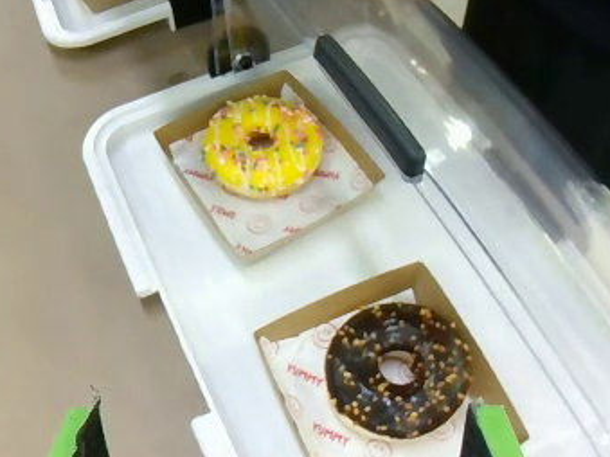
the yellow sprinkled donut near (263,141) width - 9.3cm
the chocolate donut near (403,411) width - 9.2cm
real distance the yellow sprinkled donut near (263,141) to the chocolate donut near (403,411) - 23.7cm
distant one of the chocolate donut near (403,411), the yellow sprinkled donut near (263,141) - The yellow sprinkled donut
